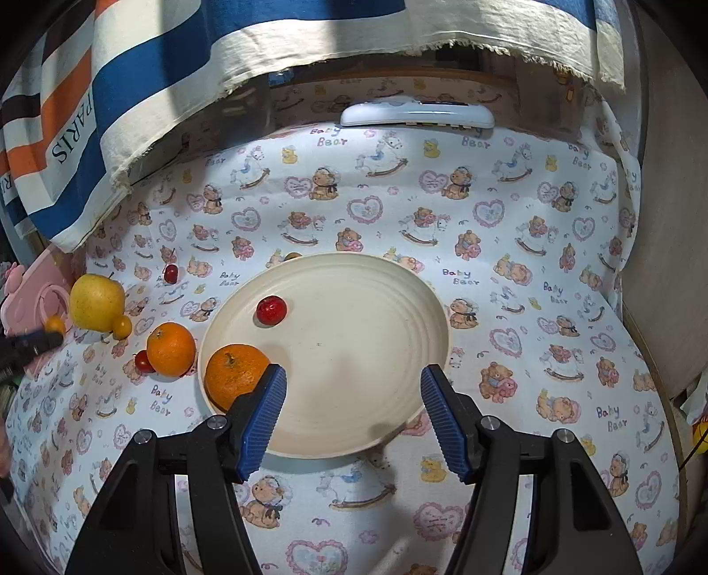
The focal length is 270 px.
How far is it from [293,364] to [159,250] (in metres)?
0.289

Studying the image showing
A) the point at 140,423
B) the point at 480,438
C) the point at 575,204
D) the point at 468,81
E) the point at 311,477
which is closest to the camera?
the point at 480,438

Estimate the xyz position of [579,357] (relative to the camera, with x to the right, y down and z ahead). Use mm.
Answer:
(207, 54, 182)

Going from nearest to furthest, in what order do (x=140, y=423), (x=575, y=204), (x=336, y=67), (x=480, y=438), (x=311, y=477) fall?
(x=480, y=438)
(x=311, y=477)
(x=140, y=423)
(x=575, y=204)
(x=336, y=67)

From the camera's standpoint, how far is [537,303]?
9.83 inches

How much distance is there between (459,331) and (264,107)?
30.8cm

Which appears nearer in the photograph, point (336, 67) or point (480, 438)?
point (480, 438)

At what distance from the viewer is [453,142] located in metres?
0.202

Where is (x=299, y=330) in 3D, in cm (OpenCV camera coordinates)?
(-4.6, 2.6, 22.5)

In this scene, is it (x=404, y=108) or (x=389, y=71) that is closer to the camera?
(x=404, y=108)

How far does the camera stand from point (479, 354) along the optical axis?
0.636 feet

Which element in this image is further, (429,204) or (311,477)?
(429,204)

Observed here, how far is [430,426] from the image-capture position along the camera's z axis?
0.517 feet

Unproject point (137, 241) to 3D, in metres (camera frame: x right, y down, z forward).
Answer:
(-0.328, -0.086, 0.308)

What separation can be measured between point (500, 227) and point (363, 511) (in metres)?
0.284

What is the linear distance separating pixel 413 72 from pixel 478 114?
0.166 m

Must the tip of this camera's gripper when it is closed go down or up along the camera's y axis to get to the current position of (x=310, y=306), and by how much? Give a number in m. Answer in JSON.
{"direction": "up", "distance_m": 0.029}

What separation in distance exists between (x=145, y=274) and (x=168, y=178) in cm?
17.7

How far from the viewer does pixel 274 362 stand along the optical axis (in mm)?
204

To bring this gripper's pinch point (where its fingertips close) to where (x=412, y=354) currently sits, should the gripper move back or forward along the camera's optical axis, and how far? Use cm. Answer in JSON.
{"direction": "forward", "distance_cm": 6.6}

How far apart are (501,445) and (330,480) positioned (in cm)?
11.7

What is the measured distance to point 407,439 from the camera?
0.502 ft

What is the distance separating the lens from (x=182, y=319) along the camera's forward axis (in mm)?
261

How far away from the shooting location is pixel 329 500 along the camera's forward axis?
128 mm

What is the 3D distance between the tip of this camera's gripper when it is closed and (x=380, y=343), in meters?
0.080

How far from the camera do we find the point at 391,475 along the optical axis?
0.450ft

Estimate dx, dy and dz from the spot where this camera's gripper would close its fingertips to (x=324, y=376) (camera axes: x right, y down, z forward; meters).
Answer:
(-0.023, 0.020, 0.062)
